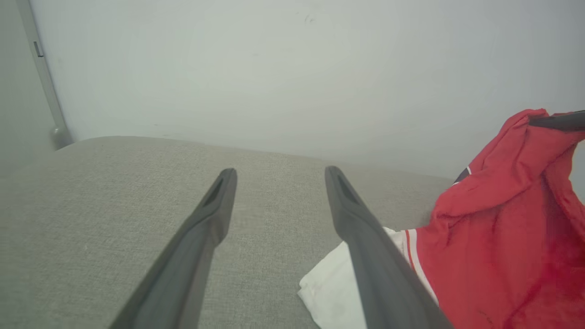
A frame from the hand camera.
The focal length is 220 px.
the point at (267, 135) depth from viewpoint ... 25.3 inches.
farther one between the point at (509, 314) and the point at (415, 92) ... The point at (415, 92).
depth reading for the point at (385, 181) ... 16.1 inches.
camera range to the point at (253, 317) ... 7.1 inches.
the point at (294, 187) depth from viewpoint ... 13.4 inches.
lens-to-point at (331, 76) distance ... 22.1 inches.
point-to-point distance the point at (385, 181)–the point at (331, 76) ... 11.8 inches.
